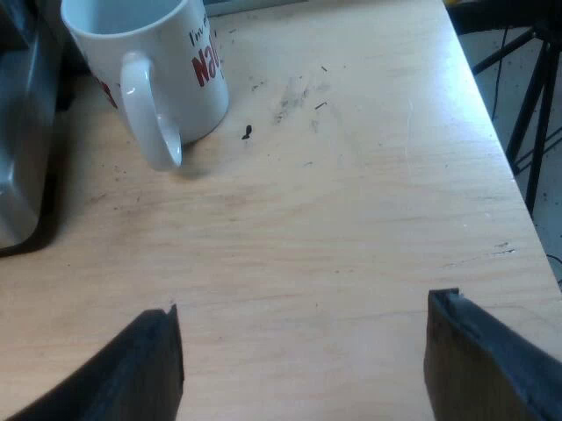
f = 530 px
From where this photo was taken, how far away is pixel (231, 117)? In inches, please. Round it.
Answer: approx. 15 inches
closest to cam between pixel (262, 147) and pixel (68, 317)?
Answer: pixel (68, 317)
Which one's further back, pixel (314, 374) or the bench at (351, 201)?
Answer: the bench at (351, 201)
